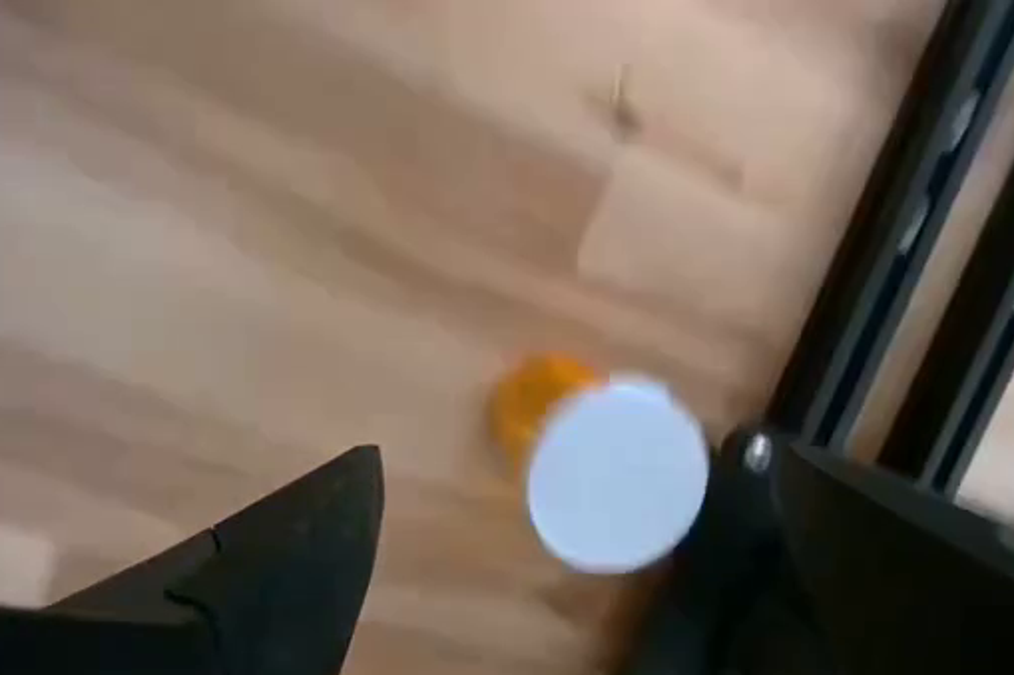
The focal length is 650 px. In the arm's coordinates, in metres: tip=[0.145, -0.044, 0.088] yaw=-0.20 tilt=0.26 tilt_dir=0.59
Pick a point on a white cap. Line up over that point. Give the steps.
White cap: pixel (618, 468)
Spot straight below the gripper: (495, 354)
Offset right in the image ≈ 0.021 m
Offset up in the image ≈ -0.017 m
Image right, in the arm's axes = (cos(yaw), sin(yaw)) = (cos(-0.20), sin(-0.20)) = (0.980, -0.199)
Image up, in the arm's axes = (-sin(yaw), cos(yaw)) = (0.199, 0.980)
Move = offset right × image right + offset up × image up = 0.021 × (0.980, -0.199) + (-0.017) × (0.199, 0.980) = (0.017, -0.021) m
Target = tip + move = (0.145, -0.044) + (0.017, -0.021) = (0.162, -0.065) m
Length of the move = √(0.017² + (-0.021)²) = 0.027 m
Lined up before the move (within 0.02 m)? 0.027 ≥ 0.02, so no
